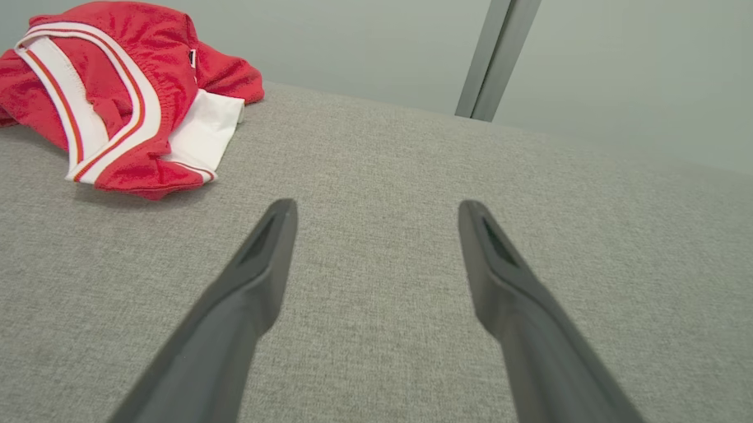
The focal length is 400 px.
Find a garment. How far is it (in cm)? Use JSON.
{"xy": [111, 79], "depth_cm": 28.9}
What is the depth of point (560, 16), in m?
0.652
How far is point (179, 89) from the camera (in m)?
0.305
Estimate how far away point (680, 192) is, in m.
0.380
